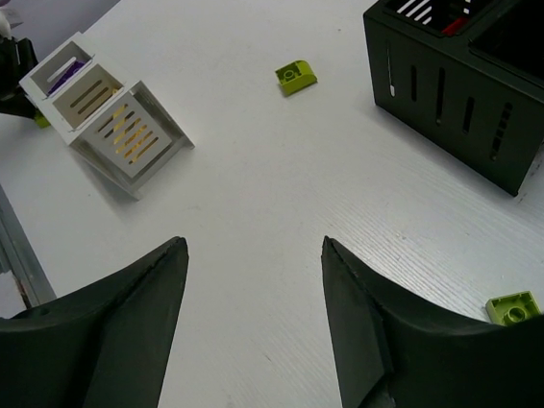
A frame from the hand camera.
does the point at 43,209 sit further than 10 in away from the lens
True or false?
true
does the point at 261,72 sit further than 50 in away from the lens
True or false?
false
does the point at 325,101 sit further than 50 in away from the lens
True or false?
false
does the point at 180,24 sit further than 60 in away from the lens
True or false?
false
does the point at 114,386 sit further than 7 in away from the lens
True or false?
false
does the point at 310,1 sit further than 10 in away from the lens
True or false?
true
